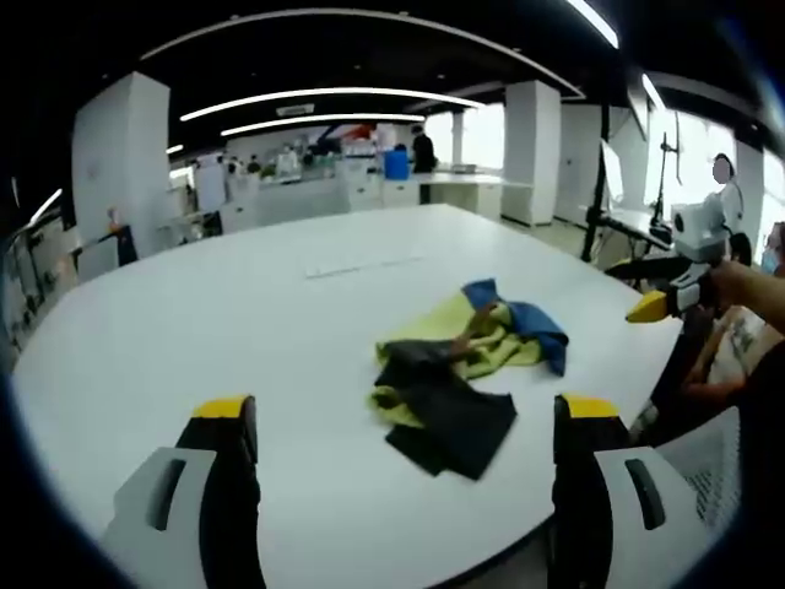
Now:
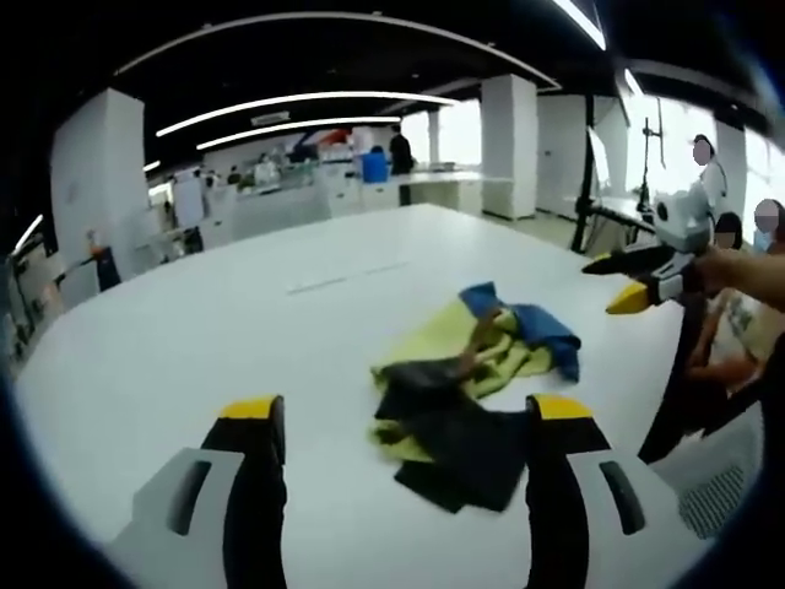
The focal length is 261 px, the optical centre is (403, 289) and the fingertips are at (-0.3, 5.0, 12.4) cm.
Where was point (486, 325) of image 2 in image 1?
[483, 316]
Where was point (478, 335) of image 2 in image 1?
[475, 324]
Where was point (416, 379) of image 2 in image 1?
[413, 355]
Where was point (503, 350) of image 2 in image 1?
[496, 340]
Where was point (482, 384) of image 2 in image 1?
[474, 368]
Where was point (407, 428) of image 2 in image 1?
[402, 396]
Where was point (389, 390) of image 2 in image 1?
[389, 363]
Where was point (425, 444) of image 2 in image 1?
[416, 412]
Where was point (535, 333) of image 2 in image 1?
[527, 327]
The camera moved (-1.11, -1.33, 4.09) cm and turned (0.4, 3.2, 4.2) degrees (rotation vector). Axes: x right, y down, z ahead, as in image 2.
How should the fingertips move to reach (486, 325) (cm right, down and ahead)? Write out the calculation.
In image 1: (483, 316)
Lens distortion: small
Without the rotation = (483, 316) rotated by (-0.4, -3.2, -4.2) degrees = (469, 312)
Shift in x = 469 - 486 = -17 px
Pixels from centre = 469 - 403 = 66 px
Depth = (focal length · move right - pixels from centre · move ahead) / shift = (261 · (-1.11) - 66 · 4.09) / (-17) = (-289.71 - 269.94) / (-17) = -559.65 / (-17) = 32.9 cm
Right of the camera ≈ 10.9 cm
Down from the camera ≈ 4.8 cm
Offset = (right, down, depth) - fingertips = (10.9, 4.8, 32.9) - (-0.3, 5.0, 12.4) = (11.2, -0.2, 20.5) cm
Would closing now pinch that exact spot? no
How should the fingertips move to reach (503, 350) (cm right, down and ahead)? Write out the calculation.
In image 1: (496, 340)
Lens distortion: small
Without the rotation = (496, 340) rotated by (-0.4, -3.2, -4.2) degrees = (483, 335)
Shift in x = 483 - 503 = -20 px
Pixels from centre = 483 - 403 = 80 px
Depth = (focal length · move right - pixels from centre · move ahead) / shift = (261 · (-1.11) - 80 · 4.09) / (-20) = (-289.71 - 327.2) / (-20) = -616.91 / (-20) = 30.8 cm
Right of the camera ≈ 12.7 cm
Down from the camera ≈ 7.8 cm
Offset = (right, down, depth) - fingertips = (12.7, 7.8, 30.8) - (-0.3, 5.0, 12.4) = (13.0, 2.8, 18.4) cm
Would closing now pinch that exact spot? no
